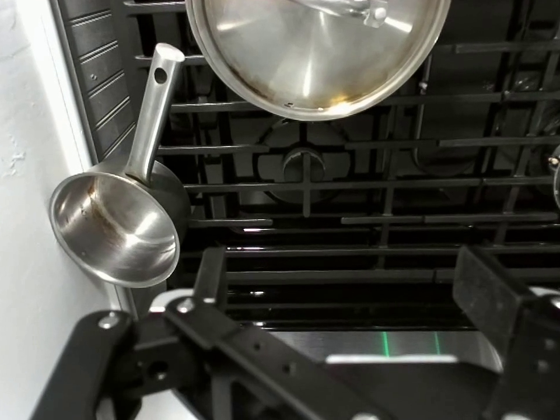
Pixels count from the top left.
Operator: Please report the distance between the lens and the pot at pixel (118,235). Round it. Reply in plain English.
Robot: About 21 inches from the camera.
Operator: how far apart the pot at pixel (118,235) and the surface at (415,109)
Round it. Reply in plain English.
Robot: Roughly 16 inches.
Operator: Estimate how far from the lens the surface at (282,202) is. Round it. Reply in plain English.
Robot: Somewhere near 23 inches.
Operator: Along the viewing direction, how far away is the surface at (457,74)? Round it. Reply in plain English.
Robot: Roughly 18 inches.
Operator: Does the gap between the lens and the surface at (31,191) exceed 12 inches?
Robot: Yes
Operator: Which object lies further away from the lens, the surface at (504,93) or the surface at (467,396)? Reply in plain English.
Robot: I'd go with the surface at (504,93).
Operator: How far is the surface at (415,109) from where the picture was taken? Round it. Reply in plain English.
Robot: 19 inches or so.
Operator: Depth of the surface at (244,31) from the viewer? Round it. Reply in plain English.
Robot: Somewhere near 13 inches.
